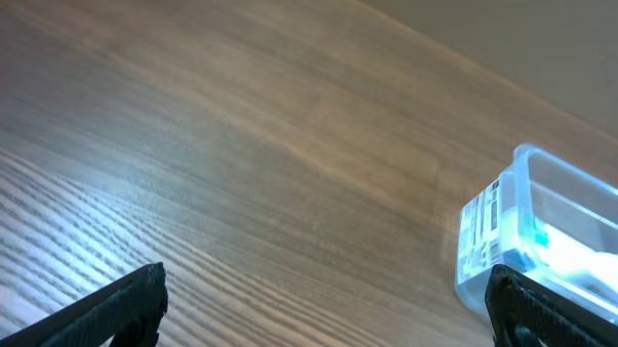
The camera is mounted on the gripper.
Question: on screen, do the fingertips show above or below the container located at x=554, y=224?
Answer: below

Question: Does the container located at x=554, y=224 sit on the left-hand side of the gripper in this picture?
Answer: nope

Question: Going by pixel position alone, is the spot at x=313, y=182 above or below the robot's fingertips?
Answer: above

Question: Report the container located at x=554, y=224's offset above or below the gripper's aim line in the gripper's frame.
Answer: down: 0.135 m

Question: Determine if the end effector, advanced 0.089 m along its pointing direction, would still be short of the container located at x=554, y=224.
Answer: yep

